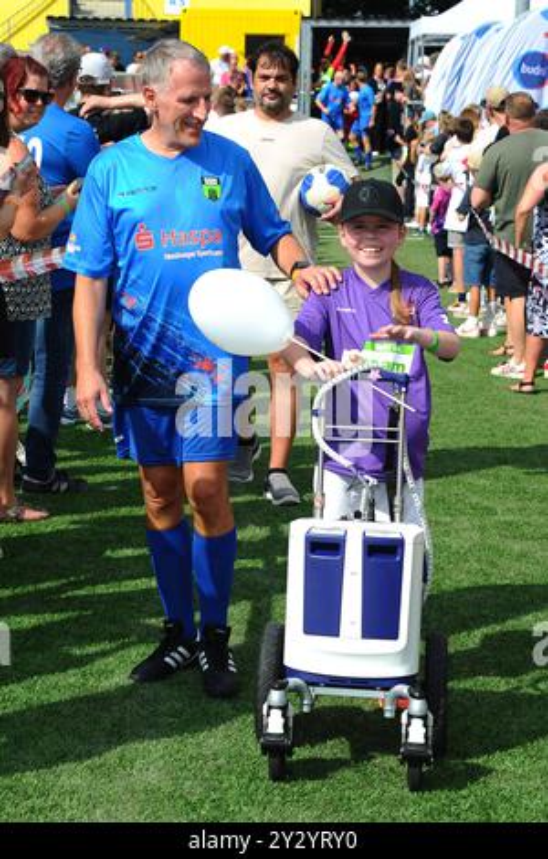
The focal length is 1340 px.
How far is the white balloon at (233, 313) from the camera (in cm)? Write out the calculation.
Edges: (189, 313), (290, 313)
Physical size ≈ 29.3 cm
Size in pixels = 290 - 189 = 101 px
Depth = focal length × physical size / size in pixels = 1340 × 29.3 / 101 = 388.7 cm
